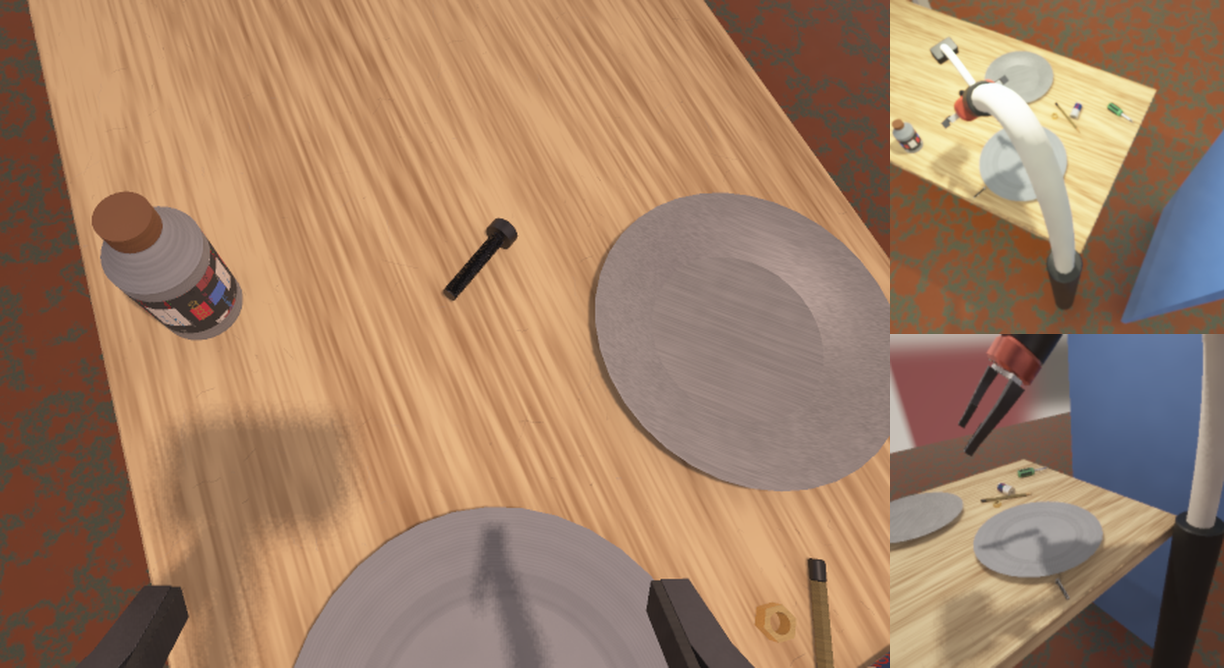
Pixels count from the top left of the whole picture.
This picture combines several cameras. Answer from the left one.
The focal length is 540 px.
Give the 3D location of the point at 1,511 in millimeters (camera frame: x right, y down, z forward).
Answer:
(-904, 362, 1112)

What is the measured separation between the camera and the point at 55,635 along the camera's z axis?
41.16 inches

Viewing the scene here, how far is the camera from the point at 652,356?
393 mm

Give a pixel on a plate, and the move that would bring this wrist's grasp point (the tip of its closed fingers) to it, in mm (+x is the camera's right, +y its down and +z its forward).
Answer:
[747,342], offset (232, -57, 275)

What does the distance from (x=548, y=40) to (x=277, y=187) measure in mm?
282

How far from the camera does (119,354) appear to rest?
377mm

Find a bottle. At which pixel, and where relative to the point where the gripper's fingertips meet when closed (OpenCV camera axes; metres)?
(166, 266), offset (-0.148, -0.100, 0.174)

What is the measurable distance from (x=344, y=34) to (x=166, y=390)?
341 millimetres

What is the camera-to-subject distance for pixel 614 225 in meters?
0.436

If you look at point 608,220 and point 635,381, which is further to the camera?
point 608,220

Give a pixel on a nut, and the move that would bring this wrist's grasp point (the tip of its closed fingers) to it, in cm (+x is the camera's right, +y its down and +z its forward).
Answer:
[785, 619], offset (22.0, 11.5, 21.1)

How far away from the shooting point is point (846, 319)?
0.409 metres

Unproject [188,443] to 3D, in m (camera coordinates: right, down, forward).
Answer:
(-0.170, 0.072, 0.360)

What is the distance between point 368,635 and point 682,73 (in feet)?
1.703

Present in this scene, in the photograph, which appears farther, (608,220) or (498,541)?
(608,220)

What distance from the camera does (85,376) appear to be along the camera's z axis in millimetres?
1213

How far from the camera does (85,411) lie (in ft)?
3.898

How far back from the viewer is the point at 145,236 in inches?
11.24

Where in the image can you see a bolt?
[474, 266]

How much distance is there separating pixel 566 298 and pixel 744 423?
152 millimetres

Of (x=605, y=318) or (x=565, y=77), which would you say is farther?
(x=565, y=77)
